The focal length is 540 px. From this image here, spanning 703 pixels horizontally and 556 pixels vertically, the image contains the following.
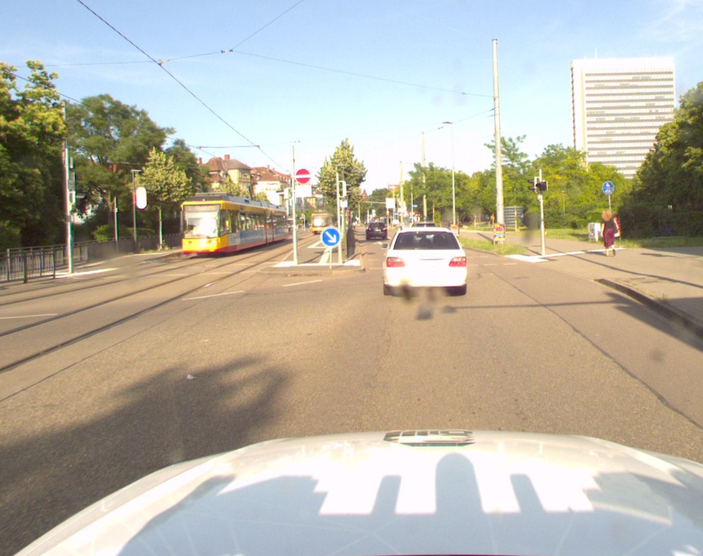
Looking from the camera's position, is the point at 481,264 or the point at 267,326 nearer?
the point at 267,326

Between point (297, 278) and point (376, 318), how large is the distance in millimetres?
7045

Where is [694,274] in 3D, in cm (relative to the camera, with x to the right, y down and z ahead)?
(763, -5, 1118)

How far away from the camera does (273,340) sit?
739 cm

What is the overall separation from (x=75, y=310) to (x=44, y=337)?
3.16 meters

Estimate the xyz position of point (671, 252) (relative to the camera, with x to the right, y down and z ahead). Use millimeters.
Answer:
(10816, -816, 17006)

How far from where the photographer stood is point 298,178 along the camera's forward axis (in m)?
21.0

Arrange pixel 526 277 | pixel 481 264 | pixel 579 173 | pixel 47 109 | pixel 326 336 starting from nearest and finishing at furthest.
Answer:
pixel 326 336 < pixel 526 277 < pixel 481 264 < pixel 47 109 < pixel 579 173

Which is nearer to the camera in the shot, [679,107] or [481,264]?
[481,264]

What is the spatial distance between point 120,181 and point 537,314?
51.9m

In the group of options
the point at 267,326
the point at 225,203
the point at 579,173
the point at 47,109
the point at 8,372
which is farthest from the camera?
the point at 579,173

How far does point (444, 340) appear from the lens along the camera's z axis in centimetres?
700

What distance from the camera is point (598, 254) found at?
1861 cm

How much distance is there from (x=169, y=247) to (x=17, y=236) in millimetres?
8358

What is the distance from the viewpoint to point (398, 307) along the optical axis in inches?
386

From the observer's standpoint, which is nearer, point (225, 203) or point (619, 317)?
point (619, 317)

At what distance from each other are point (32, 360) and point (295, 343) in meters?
2.99

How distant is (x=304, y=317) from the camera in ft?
30.0

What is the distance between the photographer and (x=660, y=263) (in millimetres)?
14353

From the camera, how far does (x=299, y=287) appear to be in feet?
43.5

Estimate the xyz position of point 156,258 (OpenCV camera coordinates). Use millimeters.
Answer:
(-8956, -1009, 27209)

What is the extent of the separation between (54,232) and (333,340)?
37.3 meters

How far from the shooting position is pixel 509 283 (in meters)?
13.0
